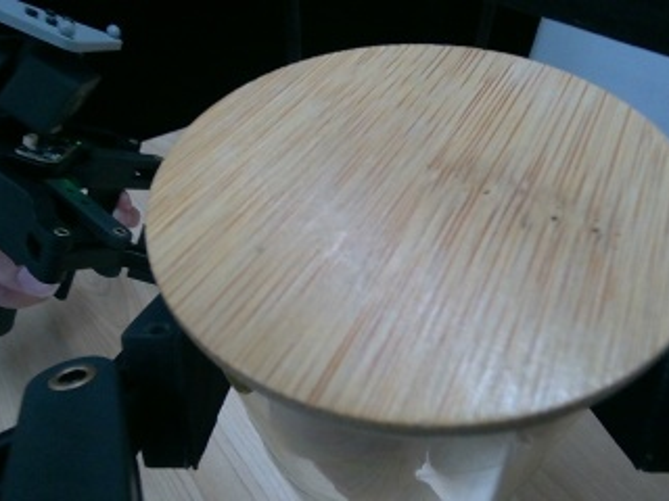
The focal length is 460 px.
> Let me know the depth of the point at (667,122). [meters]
The depth is 1.514 meters.
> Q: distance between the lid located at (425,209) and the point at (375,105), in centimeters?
Around 2.8 centimeters, point to point.
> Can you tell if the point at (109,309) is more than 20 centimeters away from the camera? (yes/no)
Yes.
